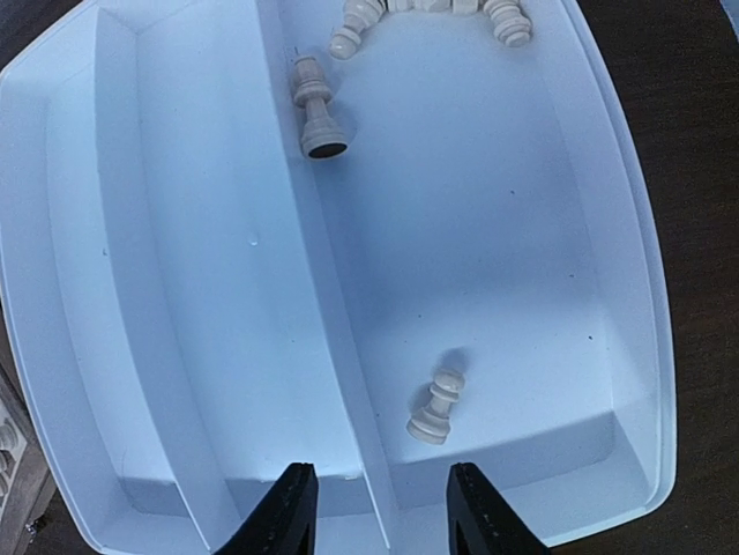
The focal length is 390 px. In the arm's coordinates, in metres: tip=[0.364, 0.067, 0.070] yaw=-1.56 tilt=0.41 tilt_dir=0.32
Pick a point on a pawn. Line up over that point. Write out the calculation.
Pawn: at (430, 427)
Going straight down, the gripper lands at: (399, 410)
Error right in the picture ≈ 0.012 m
Error up in the picture ≈ -0.002 m
Picture right, in the arm's axes = (cos(yaw), sin(yaw)) = (cos(-1.56), sin(-1.56)) = (0.011, -1.000)
Picture up, in the arm's axes = (-sin(yaw), cos(yaw)) = (1.000, 0.011)
Move = error right * picture right + error up * picture up = 0.012 * (0.011, -1.000) + (-0.002) * (1.000, 0.011) = (-0.002, -0.012) m
Target = tip + move = (0.364, 0.067) + (-0.002, -0.012) = (0.362, 0.055) m
Distance to move = sqrt((-0.002)^2 + (-0.012)^2) = 0.012 m
Lined up before the move (within 0.02 m)? 0.012 < 0.02, so yes
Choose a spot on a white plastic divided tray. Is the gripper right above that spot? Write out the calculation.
White plastic divided tray: at (232, 306)
Going straight down, the gripper lands at: (399, 410)
Error right in the picture ≈ -0.068 m
Error up in the picture ≈ 0.041 m
Picture right, in the arm's axes = (cos(yaw), sin(yaw)) = (cos(-1.56), sin(-1.56)) = (0.011, -1.000)
Picture up, in the arm's axes = (-sin(yaw), cos(yaw)) = (1.000, 0.011)
Move = error right * picture right + error up * picture up = -0.068 * (0.011, -1.000) + 0.041 * (1.000, 0.011) = (0.040, 0.068) m
Target = tip + move = (0.364, 0.067) + (0.040, 0.068) = (0.404, 0.135) m
Distance to move = sqrt(0.040^2 + 0.068^2) = 0.079 m
Lined up (within 0.02 m)? 0.079 >= 0.02, so no
